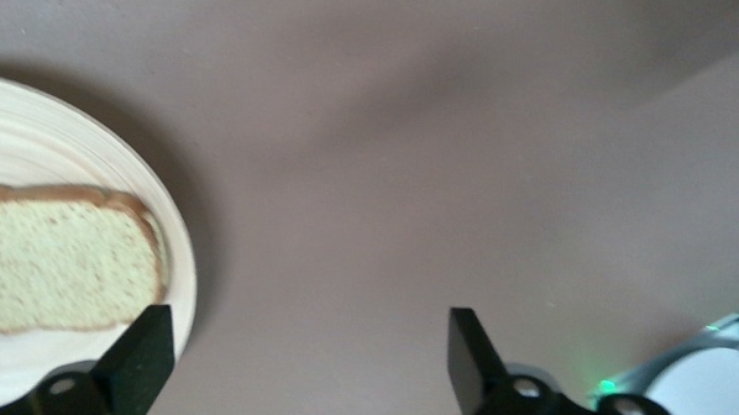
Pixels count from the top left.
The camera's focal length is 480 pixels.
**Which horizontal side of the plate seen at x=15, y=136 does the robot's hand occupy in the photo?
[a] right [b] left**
a

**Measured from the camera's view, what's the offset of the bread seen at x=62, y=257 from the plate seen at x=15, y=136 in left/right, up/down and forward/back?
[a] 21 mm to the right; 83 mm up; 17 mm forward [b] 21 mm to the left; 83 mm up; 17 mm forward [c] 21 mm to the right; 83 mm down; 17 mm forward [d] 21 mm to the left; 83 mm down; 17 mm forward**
c

